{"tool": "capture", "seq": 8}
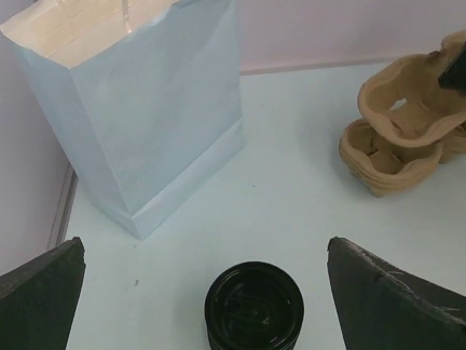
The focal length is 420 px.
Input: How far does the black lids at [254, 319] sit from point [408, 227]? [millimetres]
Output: 247
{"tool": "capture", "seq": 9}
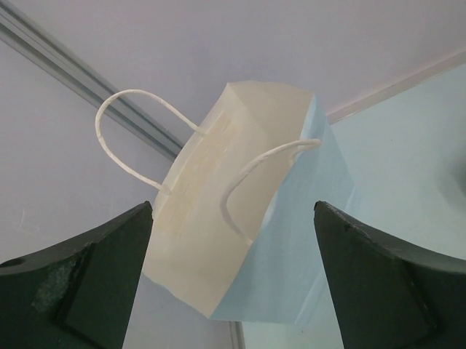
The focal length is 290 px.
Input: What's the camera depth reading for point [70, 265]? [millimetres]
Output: 77
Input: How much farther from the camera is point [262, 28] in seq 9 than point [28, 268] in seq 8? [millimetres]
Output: 285
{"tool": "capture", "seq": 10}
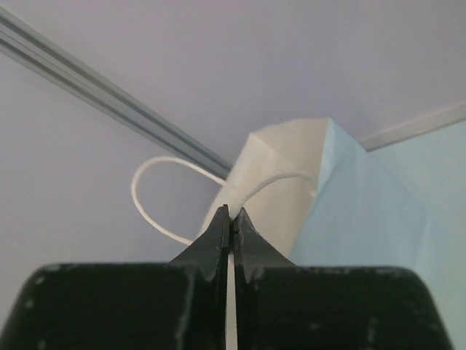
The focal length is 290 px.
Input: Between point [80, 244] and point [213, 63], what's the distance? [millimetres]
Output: 274
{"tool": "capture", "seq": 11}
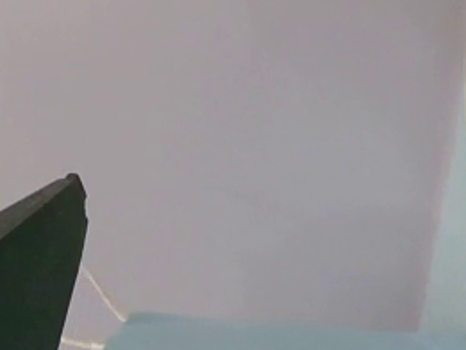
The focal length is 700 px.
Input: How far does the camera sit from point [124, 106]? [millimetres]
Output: 650
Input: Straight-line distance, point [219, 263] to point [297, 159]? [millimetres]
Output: 130
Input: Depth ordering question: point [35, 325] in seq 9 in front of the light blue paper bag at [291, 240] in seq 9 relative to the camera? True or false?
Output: True
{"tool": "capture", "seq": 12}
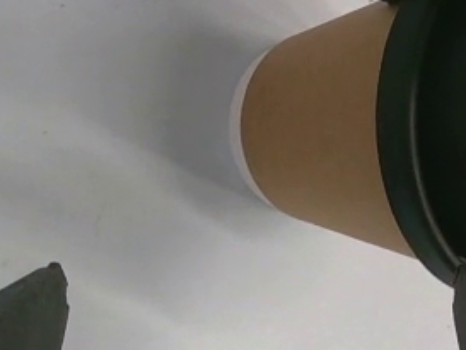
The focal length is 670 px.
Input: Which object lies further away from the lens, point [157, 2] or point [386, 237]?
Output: point [157, 2]
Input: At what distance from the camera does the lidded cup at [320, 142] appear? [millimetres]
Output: 186
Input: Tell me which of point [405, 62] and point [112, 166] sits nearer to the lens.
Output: point [405, 62]
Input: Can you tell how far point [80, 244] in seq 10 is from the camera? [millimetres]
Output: 325
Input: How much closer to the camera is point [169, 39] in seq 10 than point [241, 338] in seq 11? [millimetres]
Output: 118
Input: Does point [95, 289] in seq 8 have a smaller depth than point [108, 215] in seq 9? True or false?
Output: False
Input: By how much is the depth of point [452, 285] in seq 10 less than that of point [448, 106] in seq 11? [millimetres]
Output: 285
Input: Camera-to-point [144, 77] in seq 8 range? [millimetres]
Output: 390
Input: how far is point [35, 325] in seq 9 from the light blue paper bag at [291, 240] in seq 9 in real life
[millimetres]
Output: 233
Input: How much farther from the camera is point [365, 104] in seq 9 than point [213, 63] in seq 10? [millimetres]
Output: 154
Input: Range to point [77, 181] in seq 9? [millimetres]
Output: 350
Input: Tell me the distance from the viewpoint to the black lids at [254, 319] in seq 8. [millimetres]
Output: 384
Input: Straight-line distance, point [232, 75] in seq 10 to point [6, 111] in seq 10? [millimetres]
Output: 265
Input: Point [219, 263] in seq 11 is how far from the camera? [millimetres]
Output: 700
